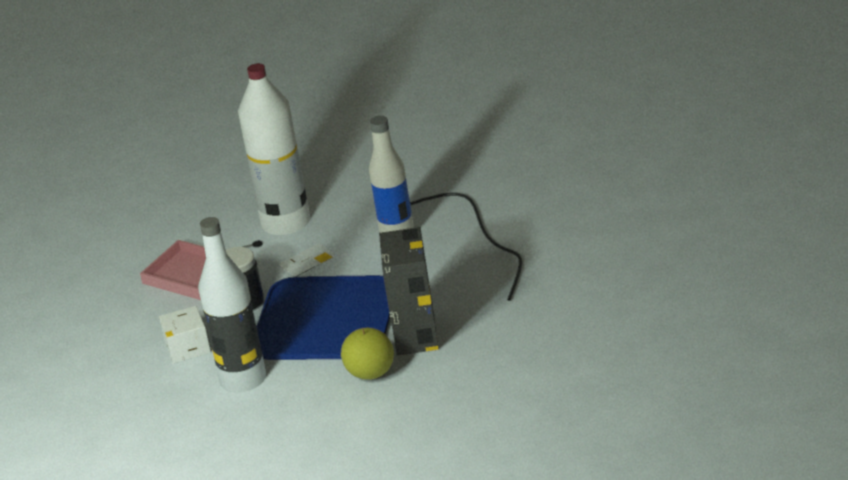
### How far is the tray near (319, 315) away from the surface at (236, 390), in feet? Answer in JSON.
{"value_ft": 0.7}

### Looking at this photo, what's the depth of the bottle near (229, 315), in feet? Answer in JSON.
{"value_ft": 12.1}

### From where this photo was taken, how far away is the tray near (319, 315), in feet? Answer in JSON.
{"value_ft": 12.8}

